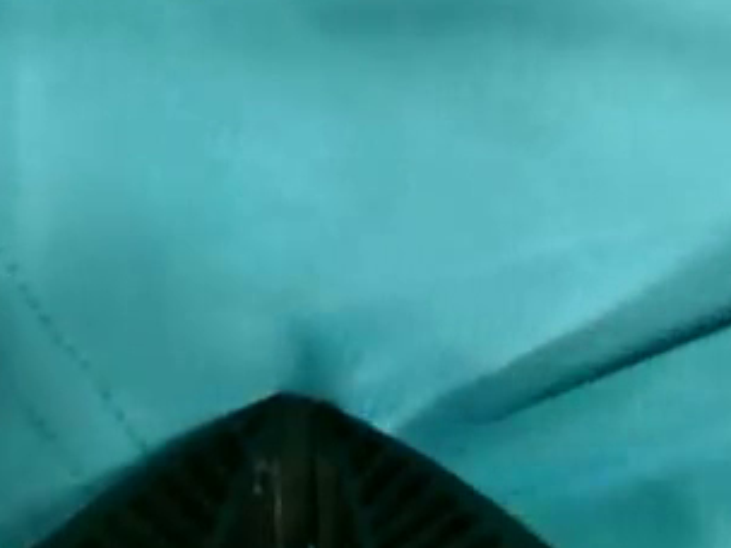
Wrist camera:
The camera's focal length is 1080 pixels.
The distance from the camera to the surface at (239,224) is 4.7 inches.
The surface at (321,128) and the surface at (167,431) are 1.6 inches apart.
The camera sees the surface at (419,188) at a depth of 4.7 inches.
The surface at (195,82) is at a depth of 4.4 inches.
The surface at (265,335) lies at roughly 4.9 inches from the camera.
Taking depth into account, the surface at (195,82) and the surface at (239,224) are 0.6 inches apart.
